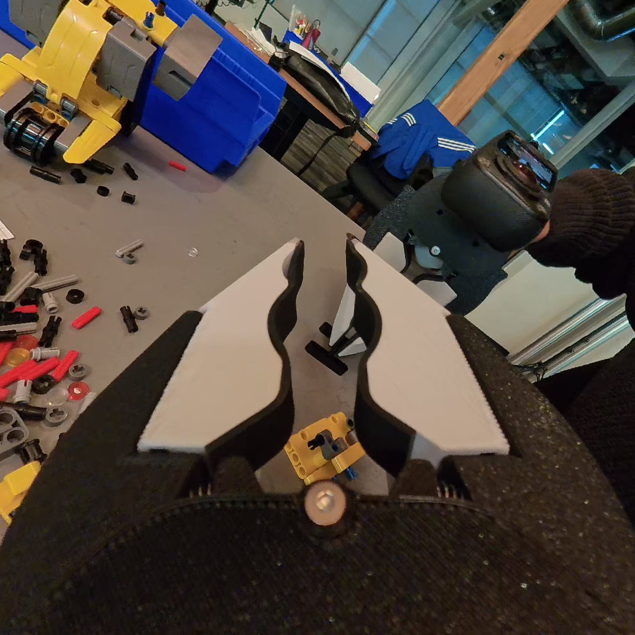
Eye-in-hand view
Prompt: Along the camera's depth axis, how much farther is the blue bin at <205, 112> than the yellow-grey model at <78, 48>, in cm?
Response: 12.8

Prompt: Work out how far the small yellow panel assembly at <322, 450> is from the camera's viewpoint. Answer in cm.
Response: 21.3

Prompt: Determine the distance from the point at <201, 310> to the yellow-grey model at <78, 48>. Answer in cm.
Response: 22.4

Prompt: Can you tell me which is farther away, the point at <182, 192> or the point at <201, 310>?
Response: point at <182, 192>

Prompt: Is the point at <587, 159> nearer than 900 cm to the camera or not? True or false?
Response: true

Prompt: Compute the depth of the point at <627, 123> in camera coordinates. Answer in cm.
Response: 342.3

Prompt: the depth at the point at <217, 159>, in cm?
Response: 36.4

